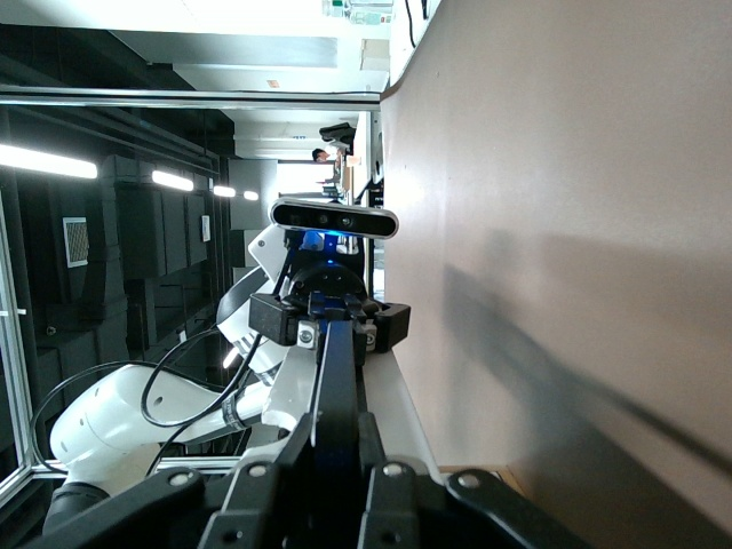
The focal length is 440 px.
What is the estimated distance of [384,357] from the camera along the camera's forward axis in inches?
11.68

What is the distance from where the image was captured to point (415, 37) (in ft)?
2.755

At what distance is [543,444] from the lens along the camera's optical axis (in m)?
0.328

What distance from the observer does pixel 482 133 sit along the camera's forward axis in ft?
1.507

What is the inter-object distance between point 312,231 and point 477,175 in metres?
0.211

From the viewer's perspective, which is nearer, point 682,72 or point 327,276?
point 682,72

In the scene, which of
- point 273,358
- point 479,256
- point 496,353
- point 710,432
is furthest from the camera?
point 273,358

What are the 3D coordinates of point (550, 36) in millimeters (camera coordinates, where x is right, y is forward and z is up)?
(128, 310, 170)

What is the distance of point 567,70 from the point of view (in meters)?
0.288

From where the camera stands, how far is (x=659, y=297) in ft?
0.685

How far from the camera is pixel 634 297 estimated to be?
22.6 cm

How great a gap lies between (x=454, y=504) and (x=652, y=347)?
162mm

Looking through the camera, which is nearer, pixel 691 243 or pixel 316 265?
pixel 691 243

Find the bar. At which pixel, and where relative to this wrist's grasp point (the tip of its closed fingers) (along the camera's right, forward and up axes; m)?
[336, 378], offset (-0.002, 0.014, 0.019)

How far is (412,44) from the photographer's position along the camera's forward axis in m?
0.888

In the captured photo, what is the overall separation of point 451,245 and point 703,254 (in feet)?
1.343

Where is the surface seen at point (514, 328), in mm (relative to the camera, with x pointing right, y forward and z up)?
(125, 382, -45)

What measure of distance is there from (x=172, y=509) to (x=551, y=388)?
27.8 centimetres
